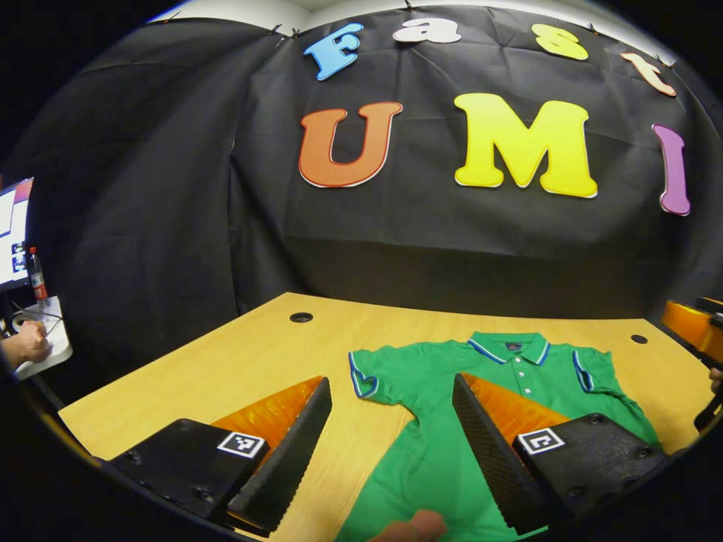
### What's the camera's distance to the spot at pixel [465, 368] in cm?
33.2 cm

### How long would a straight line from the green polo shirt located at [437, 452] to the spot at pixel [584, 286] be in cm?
53.5 cm

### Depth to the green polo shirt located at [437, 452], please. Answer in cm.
18.6 cm

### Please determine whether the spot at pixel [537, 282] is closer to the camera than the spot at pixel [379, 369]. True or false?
false

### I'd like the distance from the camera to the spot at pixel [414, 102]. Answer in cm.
46.6 cm

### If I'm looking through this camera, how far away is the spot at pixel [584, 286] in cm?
39.5 cm

